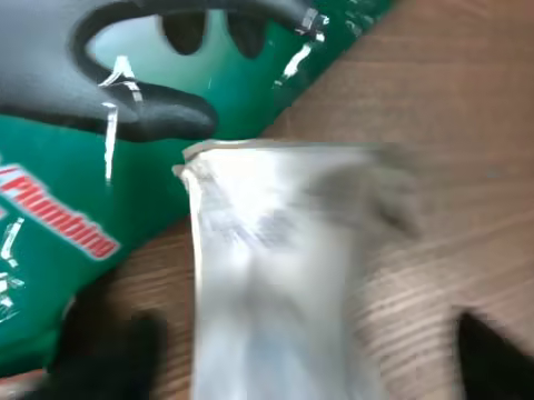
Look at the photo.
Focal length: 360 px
Is the gripper going to be short of the green packet at x=100, y=82 even after moving 8 centimetres in the direction it points?
A: No
B: Yes
=> A
Distance and direction, both horizontal and vertical, from the gripper's aim to the green packet at x=100, y=82?
A: left: 5.9 centimetres and down: 5.7 centimetres
B: right: 5.9 centimetres and up: 5.7 centimetres
C: left: 5.9 centimetres and up: 5.7 centimetres
D: right: 5.9 centimetres and down: 5.7 centimetres
=> C
